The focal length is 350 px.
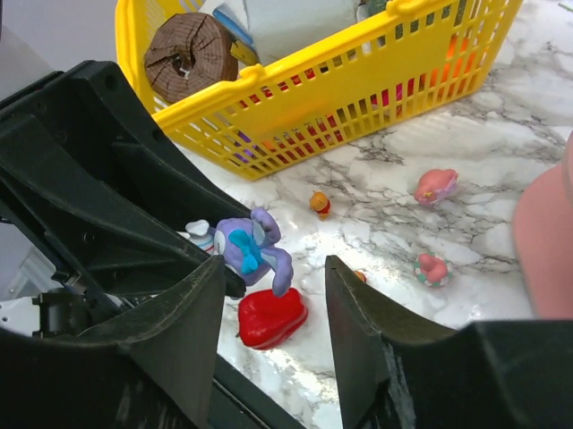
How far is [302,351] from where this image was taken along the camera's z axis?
18.80 inches

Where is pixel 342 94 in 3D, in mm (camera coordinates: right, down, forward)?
(63, -145, 415)

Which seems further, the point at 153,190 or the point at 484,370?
the point at 153,190

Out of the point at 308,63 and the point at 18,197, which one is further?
the point at 308,63

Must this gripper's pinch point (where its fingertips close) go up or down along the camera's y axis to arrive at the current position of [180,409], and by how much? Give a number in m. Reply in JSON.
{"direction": "down", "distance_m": 0.028}

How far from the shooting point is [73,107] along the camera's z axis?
162 mm

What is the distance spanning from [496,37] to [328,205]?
0.281 metres

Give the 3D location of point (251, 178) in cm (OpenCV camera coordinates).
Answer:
(-6.1, -6.1, 56.7)

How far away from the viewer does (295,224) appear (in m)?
0.539

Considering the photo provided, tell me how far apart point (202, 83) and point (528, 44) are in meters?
0.467

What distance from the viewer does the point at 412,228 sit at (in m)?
0.478

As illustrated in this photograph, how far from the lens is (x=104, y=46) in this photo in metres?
0.664

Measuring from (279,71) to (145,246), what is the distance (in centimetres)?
23.8

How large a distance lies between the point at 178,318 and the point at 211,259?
54 millimetres

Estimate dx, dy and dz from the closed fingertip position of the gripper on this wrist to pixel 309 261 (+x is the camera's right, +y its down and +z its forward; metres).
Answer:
(0.036, 0.046, 0.364)

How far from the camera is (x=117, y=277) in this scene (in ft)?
0.623

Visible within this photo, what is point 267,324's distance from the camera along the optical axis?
441 millimetres

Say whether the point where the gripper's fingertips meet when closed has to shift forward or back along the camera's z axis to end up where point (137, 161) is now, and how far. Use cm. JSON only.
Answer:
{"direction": "forward", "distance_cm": 3.5}

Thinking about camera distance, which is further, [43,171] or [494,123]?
[494,123]

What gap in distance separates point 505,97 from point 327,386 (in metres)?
0.466

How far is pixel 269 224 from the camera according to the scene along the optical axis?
0.453 ft

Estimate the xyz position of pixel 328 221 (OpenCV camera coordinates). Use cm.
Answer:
(5.8, 0.7, 52.3)

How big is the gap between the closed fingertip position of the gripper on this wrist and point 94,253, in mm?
96

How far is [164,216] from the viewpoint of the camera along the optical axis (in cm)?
21.4

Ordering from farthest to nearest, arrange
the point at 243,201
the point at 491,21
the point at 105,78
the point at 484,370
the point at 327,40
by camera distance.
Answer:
the point at 243,201
the point at 491,21
the point at 327,40
the point at 105,78
the point at 484,370

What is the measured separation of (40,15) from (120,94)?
581 mm

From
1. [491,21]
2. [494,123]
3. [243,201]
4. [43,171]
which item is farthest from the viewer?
[243,201]
